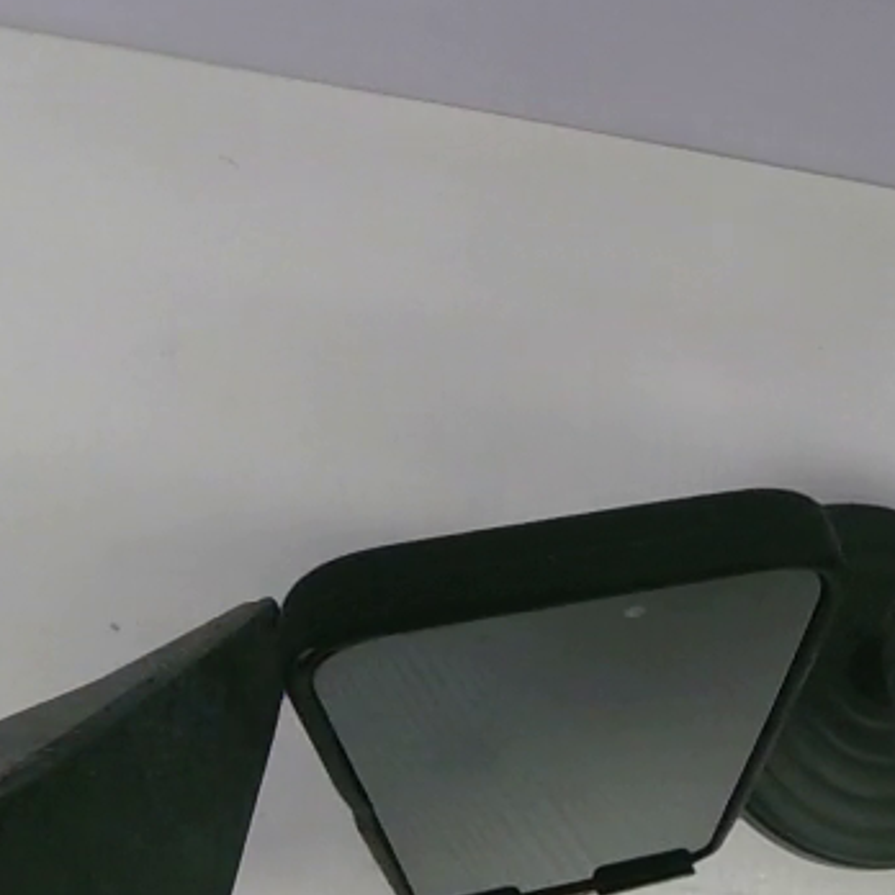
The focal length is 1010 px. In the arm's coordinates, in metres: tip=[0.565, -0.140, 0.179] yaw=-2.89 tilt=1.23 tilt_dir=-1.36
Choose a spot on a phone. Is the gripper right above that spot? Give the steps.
Phone: at (564, 739)
Going straight down, the gripper lands at: (584, 626)
Offset right in the picture ~ -0.002 m
Offset up in the picture ~ -0.014 m
Picture right, in the arm's axes = (cos(yaw), sin(yaw)) = (cos(-2.89), sin(-2.89)) = (-0.969, -0.249)
Picture up, in the arm's axes = (-sin(yaw), cos(yaw)) = (0.249, -0.969)
Move = offset right * picture right + offset up * picture up = -0.002 * (-0.969, -0.249) + (-0.014) * (0.249, -0.969) = (-0.002, 0.014) m
Goal = tip + move = (0.565, -0.140) + (-0.002, 0.014) = (0.563, -0.126) m
Distance to move = sqrt((-0.002)**2 + 0.014**2) = 0.014 m
Lined up (within 0.02 m)? 0.014 < 0.02, so yes
